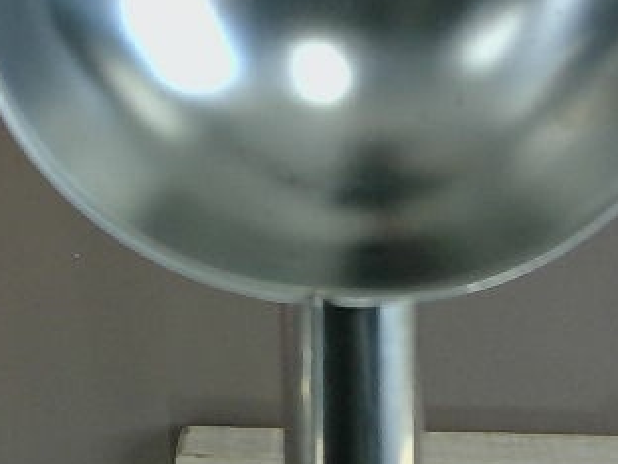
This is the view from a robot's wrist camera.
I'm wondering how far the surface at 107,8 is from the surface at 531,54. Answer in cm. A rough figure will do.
About 6 cm apart.
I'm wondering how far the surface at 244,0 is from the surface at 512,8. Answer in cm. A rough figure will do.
About 4 cm apart.
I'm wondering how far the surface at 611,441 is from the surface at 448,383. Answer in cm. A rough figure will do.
About 6 cm apart.
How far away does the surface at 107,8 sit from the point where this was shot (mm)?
Roughly 126 mm from the viewpoint.
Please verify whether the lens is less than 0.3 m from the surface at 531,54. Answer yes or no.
yes
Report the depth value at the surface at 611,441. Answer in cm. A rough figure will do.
The camera is 35 cm from the surface at 611,441.
